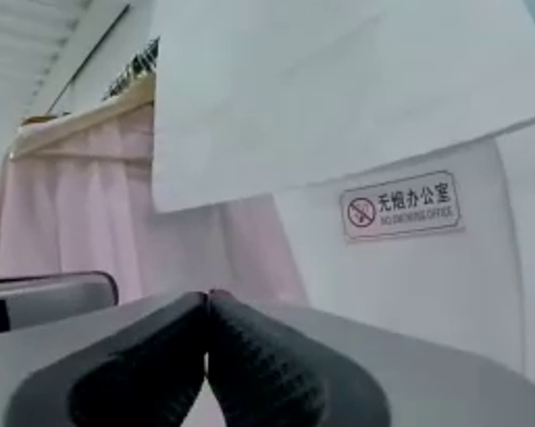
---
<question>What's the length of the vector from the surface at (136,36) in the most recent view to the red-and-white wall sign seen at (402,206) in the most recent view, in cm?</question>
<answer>Approximately 141.0 cm.</answer>
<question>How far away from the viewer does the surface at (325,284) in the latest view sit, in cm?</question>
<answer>Approximately 77.9 cm.</answer>
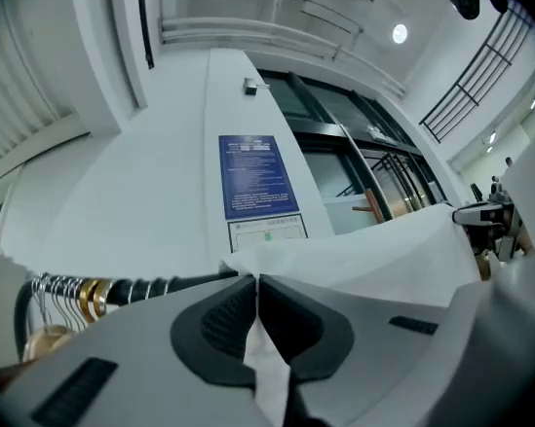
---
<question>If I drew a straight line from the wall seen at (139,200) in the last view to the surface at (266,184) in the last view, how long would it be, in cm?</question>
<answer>Approximately 53.6 cm.</answer>
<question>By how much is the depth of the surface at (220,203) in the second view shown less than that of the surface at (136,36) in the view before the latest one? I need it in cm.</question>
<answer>75.3 cm.</answer>
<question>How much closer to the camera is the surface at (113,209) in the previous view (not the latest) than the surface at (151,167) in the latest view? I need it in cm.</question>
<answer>16.2 cm.</answer>
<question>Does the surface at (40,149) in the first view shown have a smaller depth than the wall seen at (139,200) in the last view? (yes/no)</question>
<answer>Yes.</answer>
